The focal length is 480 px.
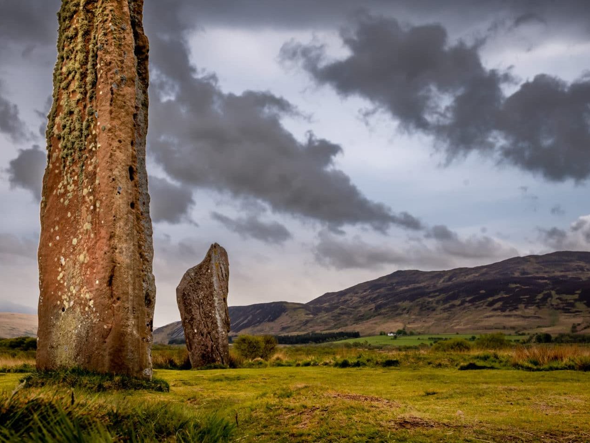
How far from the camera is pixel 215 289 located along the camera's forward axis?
17.4m

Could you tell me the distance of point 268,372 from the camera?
12.4 meters

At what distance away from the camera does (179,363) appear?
1726cm

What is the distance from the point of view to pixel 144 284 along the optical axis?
8232mm

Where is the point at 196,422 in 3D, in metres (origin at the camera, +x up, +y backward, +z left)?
(-1.50, -3.54, 0.74)

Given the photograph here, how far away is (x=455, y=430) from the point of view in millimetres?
4748

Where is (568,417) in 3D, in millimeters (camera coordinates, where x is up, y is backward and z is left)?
(-2112, -5420, -2934)

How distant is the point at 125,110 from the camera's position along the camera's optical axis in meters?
8.44

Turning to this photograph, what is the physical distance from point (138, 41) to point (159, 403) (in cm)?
773

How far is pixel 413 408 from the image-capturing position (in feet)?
19.7

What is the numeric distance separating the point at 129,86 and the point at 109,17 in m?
1.53

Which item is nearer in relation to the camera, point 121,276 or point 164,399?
point 164,399

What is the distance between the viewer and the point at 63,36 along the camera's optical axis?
32.2 ft

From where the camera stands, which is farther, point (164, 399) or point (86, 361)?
point (86, 361)

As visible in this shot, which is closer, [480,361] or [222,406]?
[222,406]

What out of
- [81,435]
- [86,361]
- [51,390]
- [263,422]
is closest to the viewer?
[81,435]

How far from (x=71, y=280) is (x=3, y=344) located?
35.6 meters

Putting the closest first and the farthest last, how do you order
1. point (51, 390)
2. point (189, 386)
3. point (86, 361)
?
1. point (51, 390)
2. point (86, 361)
3. point (189, 386)

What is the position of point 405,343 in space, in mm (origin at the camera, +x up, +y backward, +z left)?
(-18154, -72904, -16231)

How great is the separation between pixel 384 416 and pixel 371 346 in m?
59.8

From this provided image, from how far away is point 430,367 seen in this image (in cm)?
1290

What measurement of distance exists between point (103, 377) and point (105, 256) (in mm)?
1907

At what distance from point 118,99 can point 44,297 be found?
3856 mm
